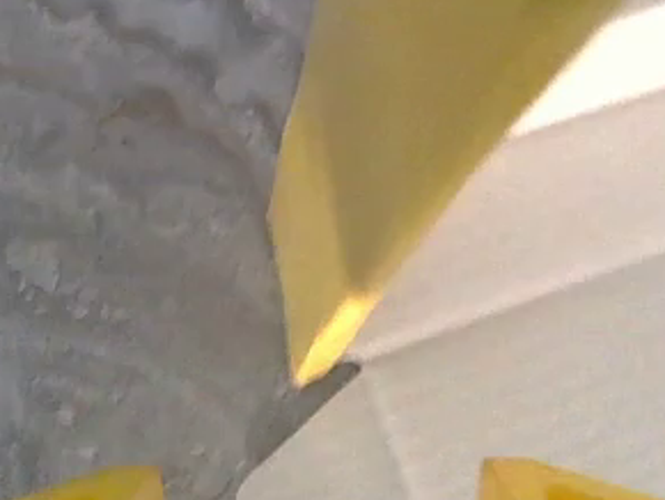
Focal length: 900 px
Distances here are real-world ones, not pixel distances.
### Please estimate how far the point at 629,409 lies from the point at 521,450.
Around 0.8 in.

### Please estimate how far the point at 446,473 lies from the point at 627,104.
Around 3.1 in.

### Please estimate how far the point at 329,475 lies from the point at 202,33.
Around 3.2 in.

